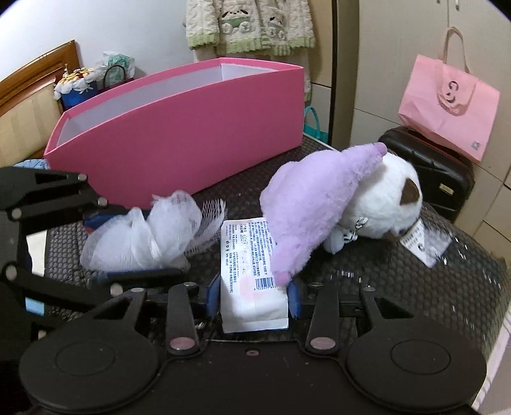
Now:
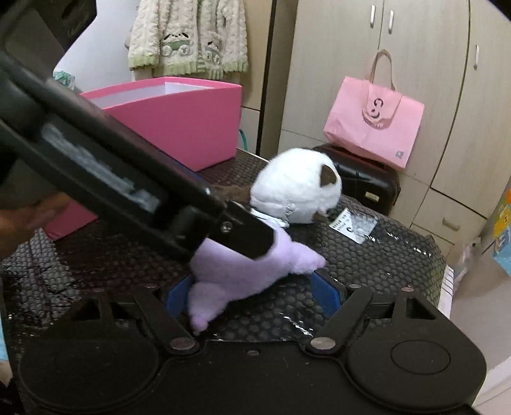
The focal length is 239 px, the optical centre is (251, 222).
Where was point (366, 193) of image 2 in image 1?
[441, 185]
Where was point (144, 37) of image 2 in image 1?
[200, 16]
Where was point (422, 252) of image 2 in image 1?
[492, 282]
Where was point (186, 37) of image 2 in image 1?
[245, 14]
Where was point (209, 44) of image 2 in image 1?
[271, 19]
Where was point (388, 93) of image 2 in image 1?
[462, 75]
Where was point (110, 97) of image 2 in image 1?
[163, 83]
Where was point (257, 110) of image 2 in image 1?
[328, 87]
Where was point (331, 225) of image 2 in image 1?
[401, 241]
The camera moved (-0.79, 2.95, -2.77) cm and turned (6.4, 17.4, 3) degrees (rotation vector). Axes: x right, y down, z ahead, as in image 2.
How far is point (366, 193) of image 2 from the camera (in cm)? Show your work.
Match in image 1: (441, 185)
Lens distortion: too large to triangulate
Depth ≈ 71.3 cm
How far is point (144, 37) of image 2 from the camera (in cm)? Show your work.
Match in image 1: (200, 16)
Lens distortion: too large to triangulate
Depth ≈ 62.9 cm
